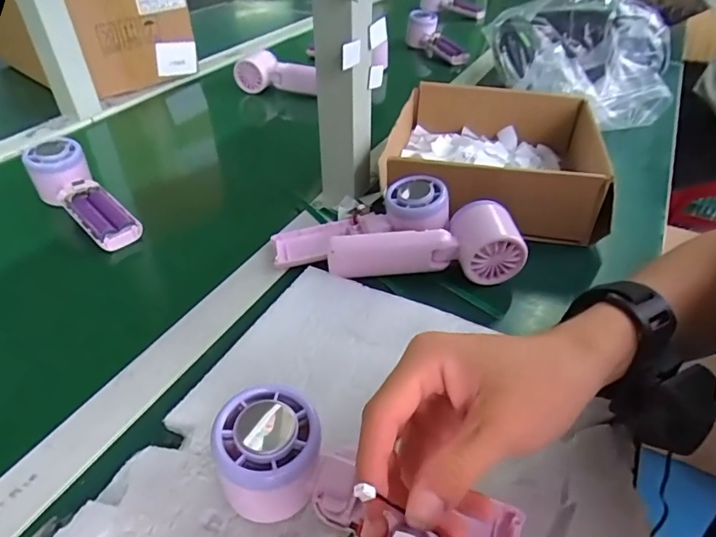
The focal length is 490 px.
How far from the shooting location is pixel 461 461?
202 mm

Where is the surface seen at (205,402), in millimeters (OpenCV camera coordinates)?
(-101, 89, 329)

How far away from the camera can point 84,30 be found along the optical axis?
69.7 cm

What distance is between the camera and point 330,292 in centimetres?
41.3

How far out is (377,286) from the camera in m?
0.414

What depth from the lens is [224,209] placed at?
0.987 m

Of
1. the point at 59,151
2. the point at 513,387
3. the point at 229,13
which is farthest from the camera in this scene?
the point at 229,13

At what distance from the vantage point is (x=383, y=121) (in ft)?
3.951

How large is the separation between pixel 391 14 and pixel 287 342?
1425 millimetres

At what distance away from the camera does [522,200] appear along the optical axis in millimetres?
465

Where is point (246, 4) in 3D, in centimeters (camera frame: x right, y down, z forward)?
(-28.8, -68.2, 127.6)

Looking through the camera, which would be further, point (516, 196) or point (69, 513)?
point (516, 196)

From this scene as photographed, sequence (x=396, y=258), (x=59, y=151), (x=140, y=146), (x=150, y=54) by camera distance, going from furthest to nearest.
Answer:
(x=140, y=146) → (x=150, y=54) → (x=59, y=151) → (x=396, y=258)

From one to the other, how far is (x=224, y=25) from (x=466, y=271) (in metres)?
1.260

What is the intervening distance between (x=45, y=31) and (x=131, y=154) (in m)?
0.254

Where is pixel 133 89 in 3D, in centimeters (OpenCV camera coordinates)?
(-34.0, -27.2, 74.9)

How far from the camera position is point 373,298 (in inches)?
15.85

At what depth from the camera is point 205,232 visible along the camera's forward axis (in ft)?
3.303

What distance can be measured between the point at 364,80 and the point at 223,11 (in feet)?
3.496

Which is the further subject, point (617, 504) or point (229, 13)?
point (229, 13)

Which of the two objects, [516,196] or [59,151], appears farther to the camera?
[59,151]

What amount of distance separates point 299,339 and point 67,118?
545 mm

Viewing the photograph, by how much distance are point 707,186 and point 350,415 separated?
1.236 meters
